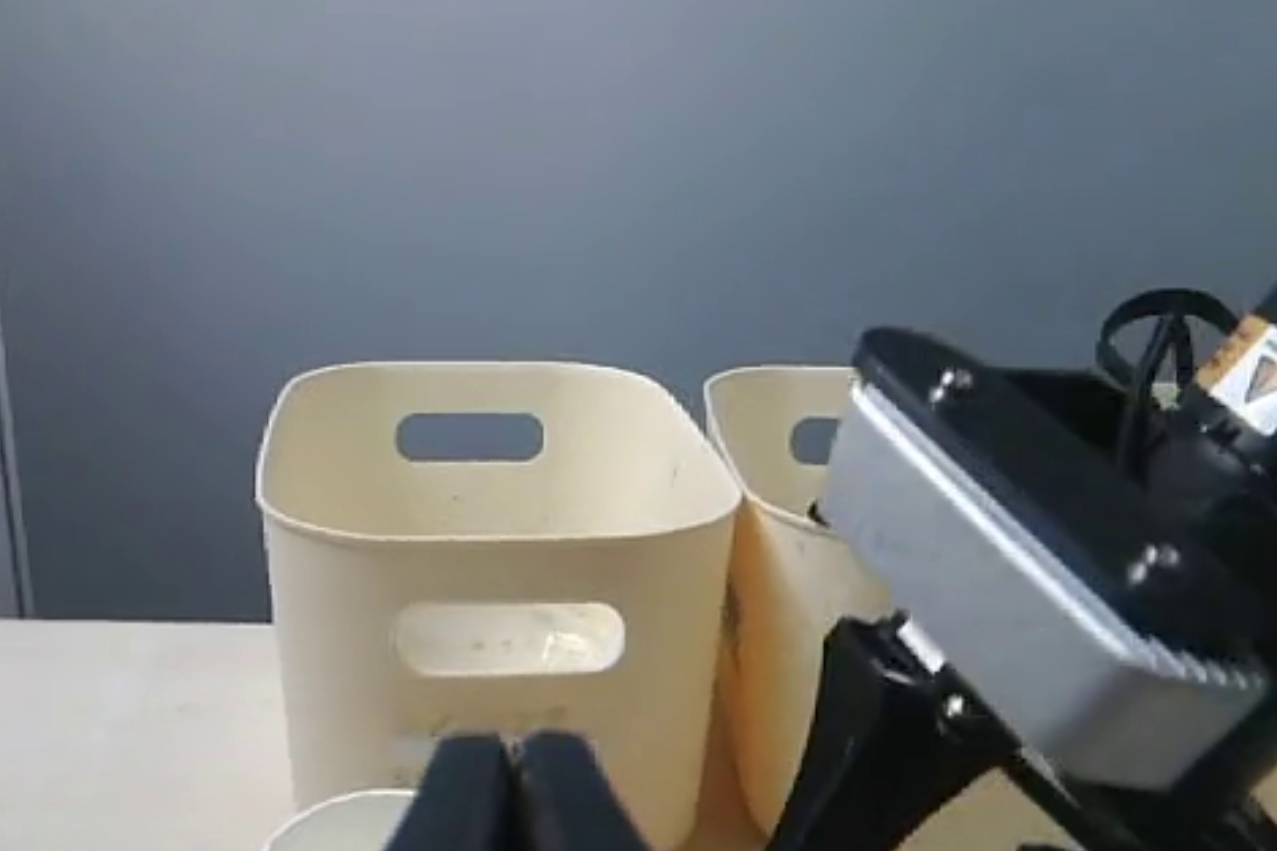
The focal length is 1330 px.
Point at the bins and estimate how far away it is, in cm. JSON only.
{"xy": [501, 515], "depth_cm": 64.6}
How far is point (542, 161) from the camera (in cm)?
89.0
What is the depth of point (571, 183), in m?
0.894
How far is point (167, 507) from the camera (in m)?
1.012
